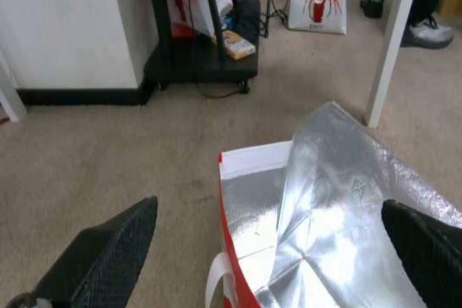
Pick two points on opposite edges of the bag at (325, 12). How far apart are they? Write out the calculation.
True size ~ 26.6 cm
Edge pixels: (289, 12), (346, 12)
Apparent size = 346 - 289 = 57 px
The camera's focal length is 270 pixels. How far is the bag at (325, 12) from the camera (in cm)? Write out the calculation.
Distance = focal length * true size / apparent size = 270 * 26.6 / 57 = 126.0 cm
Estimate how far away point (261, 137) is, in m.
0.85
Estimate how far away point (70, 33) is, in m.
0.85
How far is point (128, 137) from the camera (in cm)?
86.2
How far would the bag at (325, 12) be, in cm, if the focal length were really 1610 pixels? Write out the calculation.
Distance = focal length * true size / apparent size = 1610 * 26.6 / 57 = 751.3 cm
